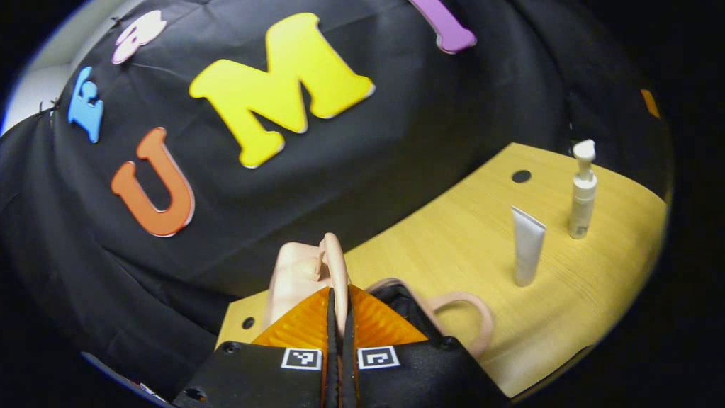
What's the range from the camera to the wooden bench at column 457, row 251?
15.9 inches.
Please verify whether the lens is less than 8 inches from the spot at column 450, row 125.
Nope.
Check whether the distance from the camera to the spot at column 453, row 42 is below 30 inches.
Yep.
Depth estimate for the spot at column 368, row 104, please.
17.4 inches.
How far away does the spot at column 428, row 229 sit from the point where this was shot?
19.6 inches.
The spot at column 167, row 199 — depth?
16.6 inches.
How far off is the spot at column 218, row 175 from whoever took this picture?
17.3 inches.
The wooden bench at column 457, row 251 from the spot at column 167, row 199, distance?
27.5 inches.
